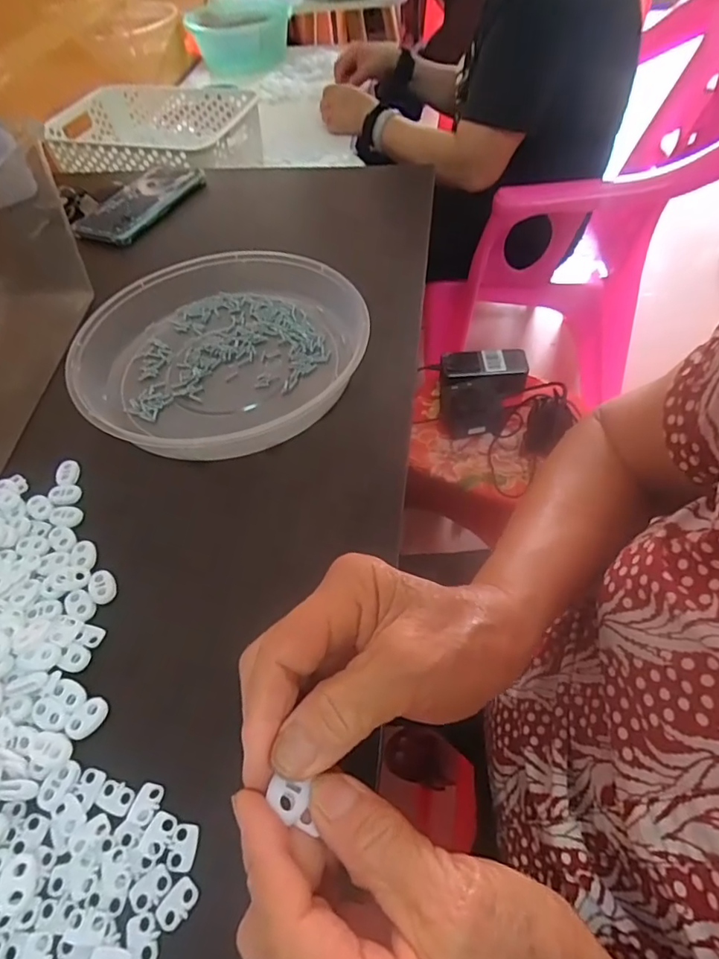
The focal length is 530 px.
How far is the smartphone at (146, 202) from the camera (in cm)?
63.3
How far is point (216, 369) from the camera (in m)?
0.427
